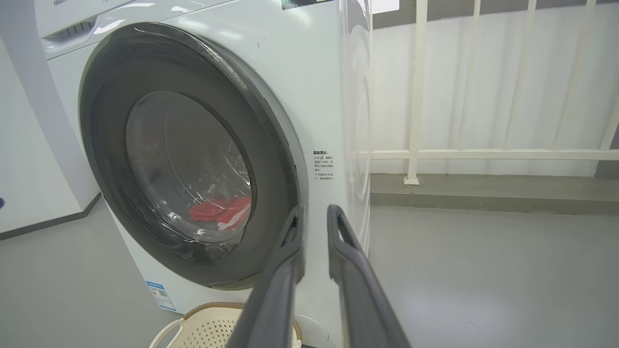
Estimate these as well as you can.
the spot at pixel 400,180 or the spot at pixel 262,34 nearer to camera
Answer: spot at pixel 262,34
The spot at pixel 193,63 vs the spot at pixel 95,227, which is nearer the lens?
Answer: spot at pixel 193,63
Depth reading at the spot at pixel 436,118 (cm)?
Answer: 120.1
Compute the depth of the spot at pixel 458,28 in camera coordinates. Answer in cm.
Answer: 102.6
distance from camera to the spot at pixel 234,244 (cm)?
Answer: 47.6
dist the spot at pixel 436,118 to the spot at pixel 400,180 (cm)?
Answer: 36.6
